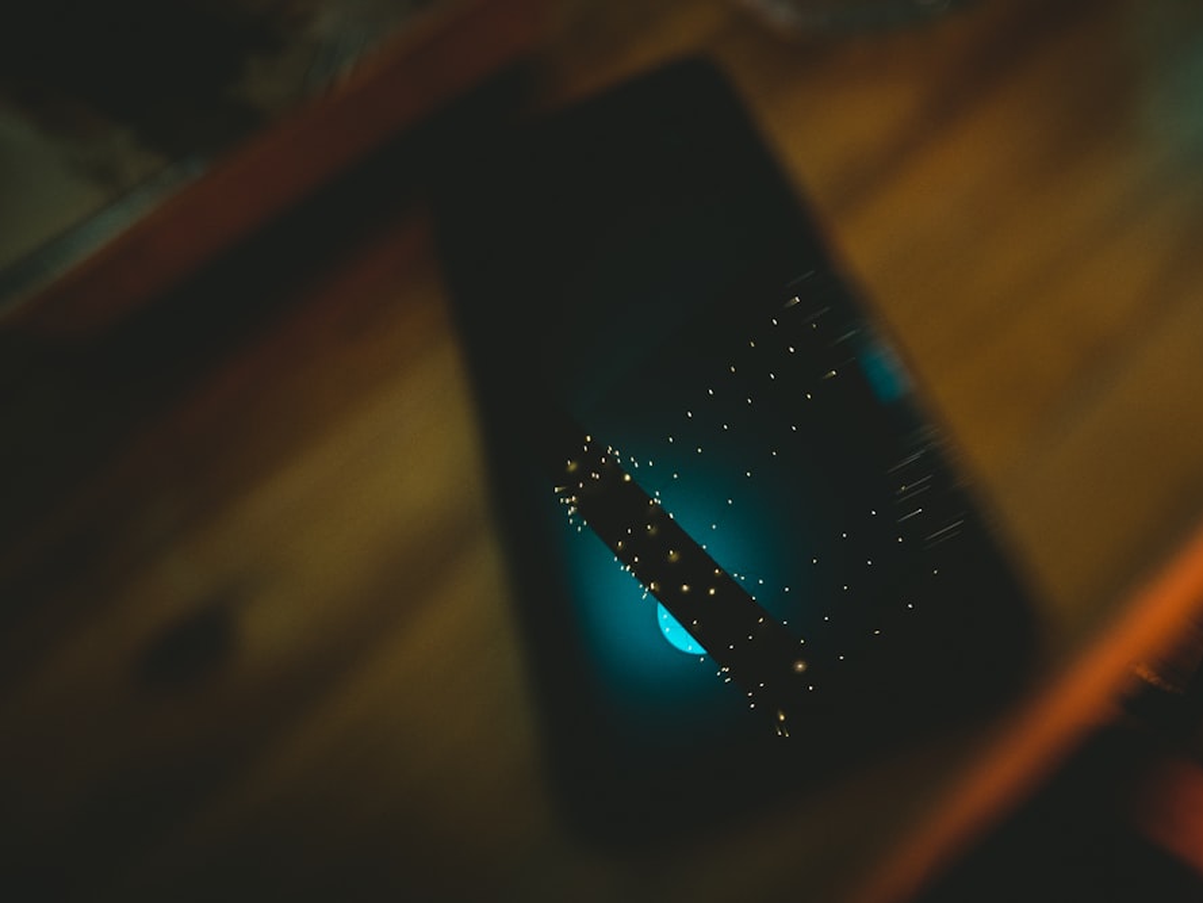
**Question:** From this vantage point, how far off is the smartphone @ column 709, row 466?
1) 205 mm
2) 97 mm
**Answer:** 1

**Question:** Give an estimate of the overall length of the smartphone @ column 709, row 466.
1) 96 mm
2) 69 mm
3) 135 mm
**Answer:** 3

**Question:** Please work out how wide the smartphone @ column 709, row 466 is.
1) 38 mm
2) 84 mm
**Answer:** 2

